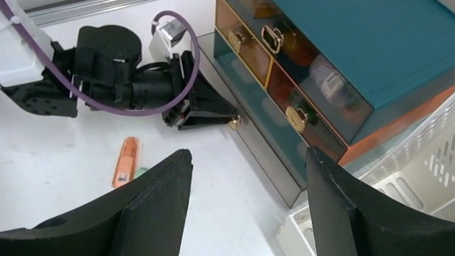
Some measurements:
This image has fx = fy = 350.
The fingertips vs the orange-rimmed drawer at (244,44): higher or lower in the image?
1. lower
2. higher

1

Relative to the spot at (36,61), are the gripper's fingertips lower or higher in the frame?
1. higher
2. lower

2

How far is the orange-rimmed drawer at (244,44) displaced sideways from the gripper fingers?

Left by 1.8 cm.

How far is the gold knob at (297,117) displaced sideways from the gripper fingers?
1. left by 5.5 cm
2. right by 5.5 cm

2

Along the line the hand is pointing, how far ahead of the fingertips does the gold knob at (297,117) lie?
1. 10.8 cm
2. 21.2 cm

2

